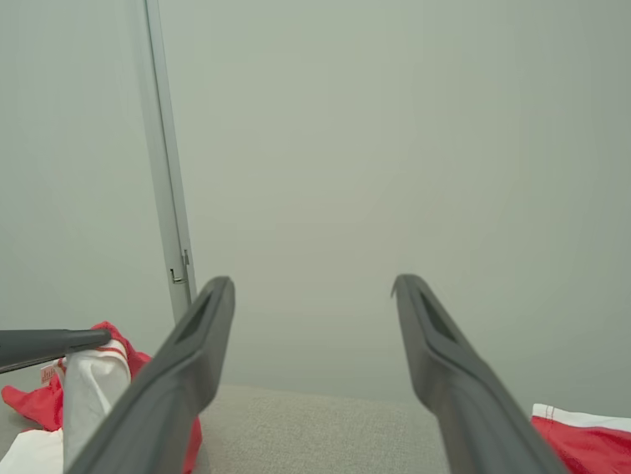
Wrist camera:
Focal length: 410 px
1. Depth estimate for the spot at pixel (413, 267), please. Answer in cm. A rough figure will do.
approx. 70 cm
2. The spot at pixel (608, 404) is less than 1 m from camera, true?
yes
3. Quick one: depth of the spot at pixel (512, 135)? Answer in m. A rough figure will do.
approx. 0.61 m
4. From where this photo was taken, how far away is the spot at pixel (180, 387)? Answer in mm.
approx. 77 mm
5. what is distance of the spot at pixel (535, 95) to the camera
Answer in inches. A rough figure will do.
approx. 23 in
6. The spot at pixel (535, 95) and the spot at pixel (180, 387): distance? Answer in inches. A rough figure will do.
approx. 26 in
